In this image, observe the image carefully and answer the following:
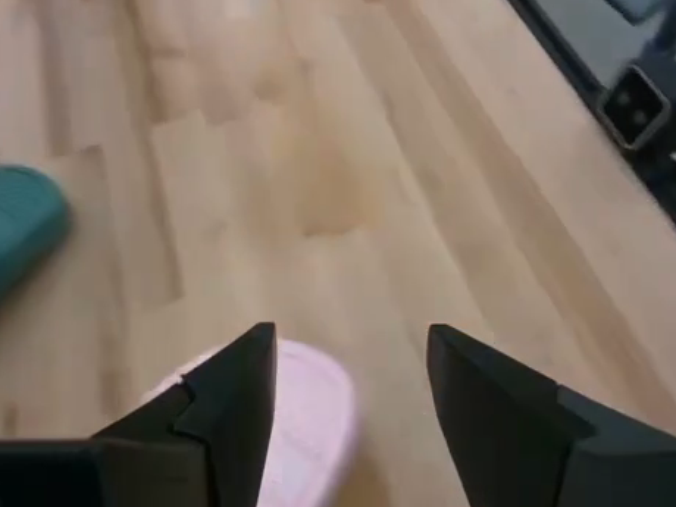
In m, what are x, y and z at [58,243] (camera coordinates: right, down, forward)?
(-0.207, -0.008, 0.338)

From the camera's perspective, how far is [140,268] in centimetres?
32.8

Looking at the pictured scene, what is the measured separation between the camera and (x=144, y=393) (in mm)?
293

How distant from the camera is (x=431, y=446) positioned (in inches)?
10.86

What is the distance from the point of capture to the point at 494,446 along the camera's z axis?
77 mm

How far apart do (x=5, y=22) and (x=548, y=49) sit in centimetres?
49.2

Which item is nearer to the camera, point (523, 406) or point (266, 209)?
point (523, 406)

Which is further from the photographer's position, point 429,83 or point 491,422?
point 429,83

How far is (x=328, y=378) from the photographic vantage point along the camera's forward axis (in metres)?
0.23

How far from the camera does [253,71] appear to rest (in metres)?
0.40

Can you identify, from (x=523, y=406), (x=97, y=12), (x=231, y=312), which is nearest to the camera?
(x=523, y=406)

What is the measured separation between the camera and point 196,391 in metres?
0.07

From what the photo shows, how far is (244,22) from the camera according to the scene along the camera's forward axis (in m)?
0.42

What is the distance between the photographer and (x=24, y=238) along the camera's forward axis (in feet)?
0.99

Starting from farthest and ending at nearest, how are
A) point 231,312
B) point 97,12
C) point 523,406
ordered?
point 97,12 → point 231,312 → point 523,406

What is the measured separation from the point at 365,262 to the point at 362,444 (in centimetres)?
11.5

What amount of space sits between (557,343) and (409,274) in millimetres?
99

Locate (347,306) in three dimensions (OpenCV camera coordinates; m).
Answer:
(0.006, 0.035, 0.312)

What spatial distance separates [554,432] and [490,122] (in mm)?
339

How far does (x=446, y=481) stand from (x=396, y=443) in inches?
1.32

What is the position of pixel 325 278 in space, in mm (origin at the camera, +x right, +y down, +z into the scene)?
(-9, 17, 320)

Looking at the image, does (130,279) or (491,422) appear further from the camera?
(130,279)

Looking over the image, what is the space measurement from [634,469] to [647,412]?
0.925 ft
